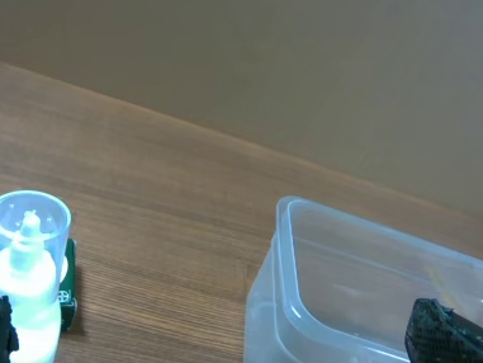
the green box near <69, 295> less than 12 centimeters from the end effector fingertips
no
